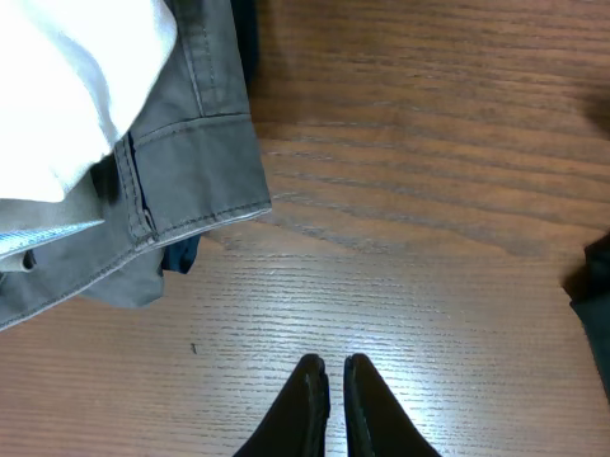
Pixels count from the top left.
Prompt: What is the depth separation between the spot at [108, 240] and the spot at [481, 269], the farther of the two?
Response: 2.5 in farther.

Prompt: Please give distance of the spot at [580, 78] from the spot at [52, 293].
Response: I get 10.9 in.

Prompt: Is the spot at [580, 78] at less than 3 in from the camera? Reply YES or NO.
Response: NO

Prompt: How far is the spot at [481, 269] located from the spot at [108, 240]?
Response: Roughly 7.4 in in a straight line.

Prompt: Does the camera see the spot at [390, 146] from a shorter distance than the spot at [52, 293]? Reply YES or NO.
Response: NO

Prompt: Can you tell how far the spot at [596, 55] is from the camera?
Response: It's 8.0 in away.

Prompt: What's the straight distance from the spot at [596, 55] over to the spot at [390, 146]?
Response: Around 4.6 in, point to point.

